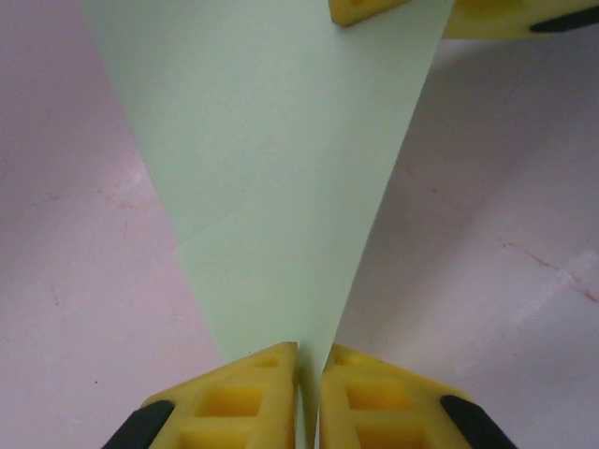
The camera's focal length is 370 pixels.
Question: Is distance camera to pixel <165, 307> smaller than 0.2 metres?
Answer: Yes.

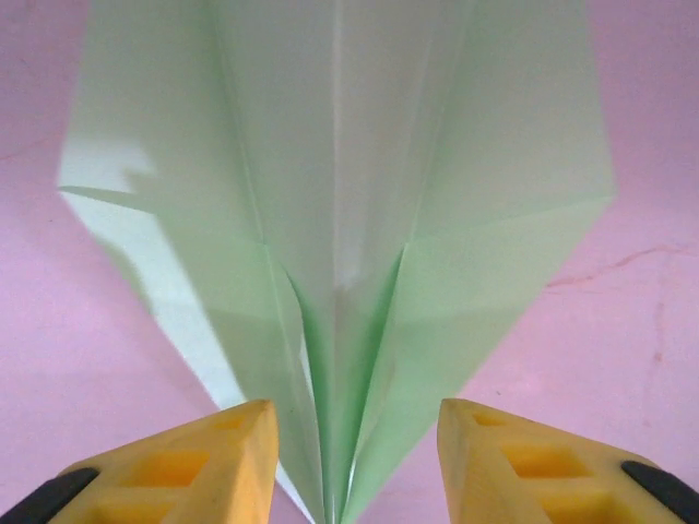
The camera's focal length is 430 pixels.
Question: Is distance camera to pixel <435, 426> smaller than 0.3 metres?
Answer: Yes.

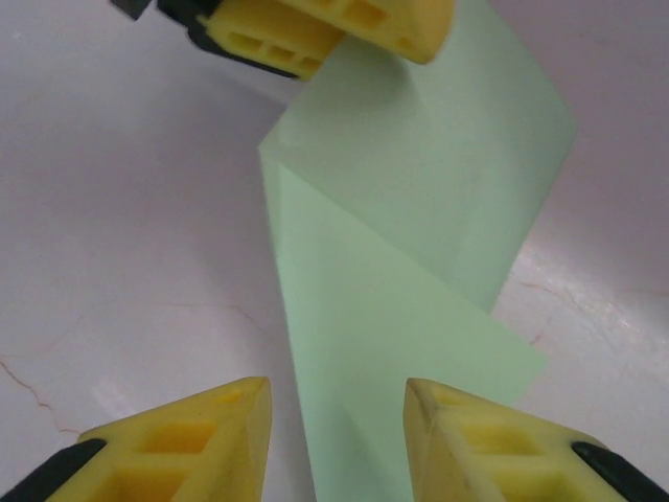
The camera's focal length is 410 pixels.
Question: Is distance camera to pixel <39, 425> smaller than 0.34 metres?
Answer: Yes.

